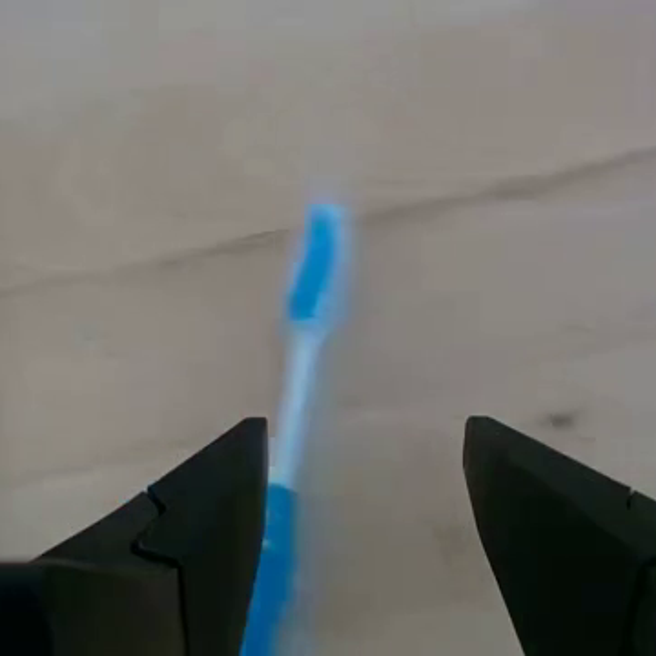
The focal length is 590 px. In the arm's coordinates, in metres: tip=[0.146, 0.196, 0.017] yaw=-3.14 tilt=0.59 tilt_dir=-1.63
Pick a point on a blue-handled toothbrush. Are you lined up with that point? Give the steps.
Blue-handled toothbrush: at (301, 363)
Where the gripper would land: (349, 444)
Offset right in the picture ≈ -0.011 m
Offset up in the picture ≈ 0.018 m
Picture right, in the arm's axes = (cos(yaw), sin(yaw)) = (cos(-3.14), sin(-3.14)) = (-1.000, -0.002)
Picture up, in the arm's axes = (-sin(yaw), cos(yaw)) = (0.002, -1.000)
Move = offset right × picture right + offset up × picture up = -0.011 × (-1.000, -0.002) + 0.018 × (0.002, -1.000) = (0.011, -0.018) m
Target = tip + move = (0.146, 0.196) + (0.011, -0.018) = (0.157, 0.178) m
Length of the move = √(0.011² + (-0.018)²) = 0.021 m
Lined up (within 0.02 m)? 0.021 ≥ 0.02, so no
